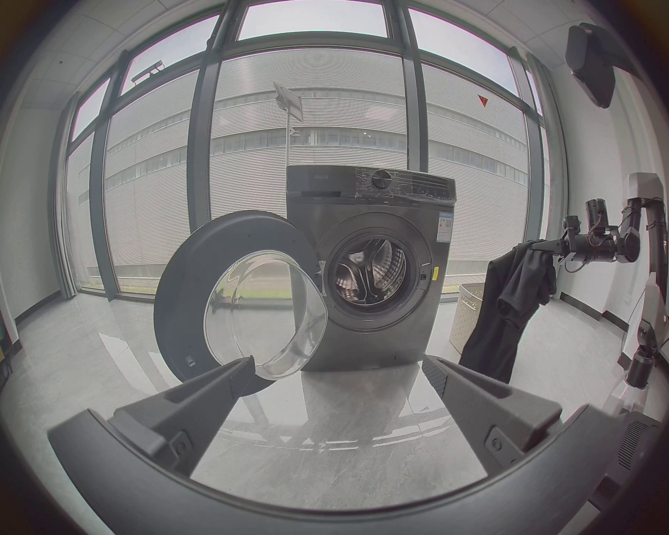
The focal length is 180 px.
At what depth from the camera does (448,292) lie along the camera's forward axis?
1.44 meters

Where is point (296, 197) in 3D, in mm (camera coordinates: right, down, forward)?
(-115, -217, 533)

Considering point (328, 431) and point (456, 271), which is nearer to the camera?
point (328, 431)

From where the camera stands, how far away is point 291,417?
541mm

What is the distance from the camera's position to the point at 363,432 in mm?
490

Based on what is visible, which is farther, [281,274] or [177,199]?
[177,199]

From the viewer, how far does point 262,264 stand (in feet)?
1.25

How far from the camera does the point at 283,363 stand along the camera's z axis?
0.42 metres

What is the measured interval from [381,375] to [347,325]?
12.72 inches

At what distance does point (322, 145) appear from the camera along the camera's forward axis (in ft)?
3.44

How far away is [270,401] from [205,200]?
1.28 m

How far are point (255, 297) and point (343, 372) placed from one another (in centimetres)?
60.7

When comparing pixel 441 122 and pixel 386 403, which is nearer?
pixel 386 403

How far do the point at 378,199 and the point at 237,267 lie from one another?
44.9cm

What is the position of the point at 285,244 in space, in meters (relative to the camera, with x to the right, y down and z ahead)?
(-0.118, -0.055, 0.427)

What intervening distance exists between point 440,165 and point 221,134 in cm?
161.3

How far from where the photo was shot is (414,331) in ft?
2.35

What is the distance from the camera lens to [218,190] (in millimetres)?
1093

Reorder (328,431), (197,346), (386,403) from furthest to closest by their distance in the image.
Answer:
(386,403) > (328,431) > (197,346)

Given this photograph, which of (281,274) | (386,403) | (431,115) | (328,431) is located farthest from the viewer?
(431,115)

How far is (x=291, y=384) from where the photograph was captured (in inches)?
27.32

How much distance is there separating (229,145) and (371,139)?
987 mm

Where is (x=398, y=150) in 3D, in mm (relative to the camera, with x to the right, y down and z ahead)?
(448, -806, 1077)
